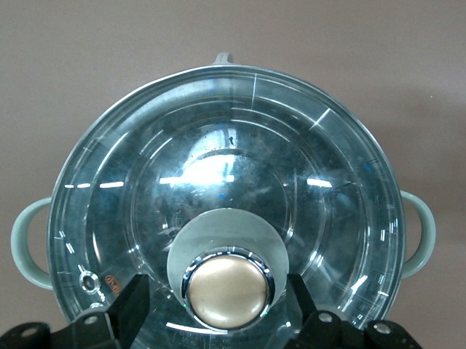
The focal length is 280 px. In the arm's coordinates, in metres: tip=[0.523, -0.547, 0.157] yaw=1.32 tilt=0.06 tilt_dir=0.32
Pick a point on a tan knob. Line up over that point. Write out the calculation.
Tan knob: pixel (225, 291)
Spot straight below the gripper: (217, 284)
Offset right in the image ≈ 0.005 m
Offset up in the image ≈ 0.010 m (measured parallel to the ground, though from here the point appears below the landing spot)
Image right, in the arm's axes = (cos(yaw), sin(yaw)) = (cos(1.32), sin(1.32)) = (0.248, 0.969)
Image up, in the arm's axes = (-sin(yaw), cos(yaw)) = (-0.969, 0.248)
Move = offset right * image right + offset up * image up = 0.005 * (0.248, 0.969) + 0.010 * (-0.969, 0.248) = (-0.008, 0.007) m
New position = tip + move = (0.523, -0.547) + (-0.008, 0.007) = (0.515, -0.540) m
Length of the move = sqrt((-0.008)^2 + 0.007^2) = 0.011 m
Lined up to begin with (within 0.02 m)? 0.011 < 0.02, so yes
